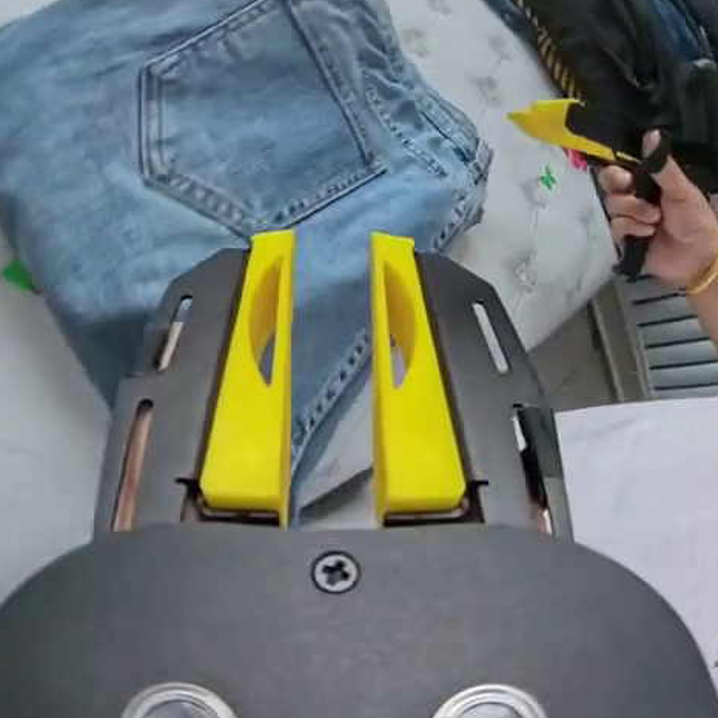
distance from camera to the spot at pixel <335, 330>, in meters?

0.221

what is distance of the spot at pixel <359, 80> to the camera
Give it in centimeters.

22.6

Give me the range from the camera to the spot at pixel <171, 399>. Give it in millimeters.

77

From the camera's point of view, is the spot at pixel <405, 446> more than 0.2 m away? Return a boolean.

false

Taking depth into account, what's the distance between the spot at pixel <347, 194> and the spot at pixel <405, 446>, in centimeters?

18.6

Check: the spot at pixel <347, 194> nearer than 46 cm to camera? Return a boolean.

true

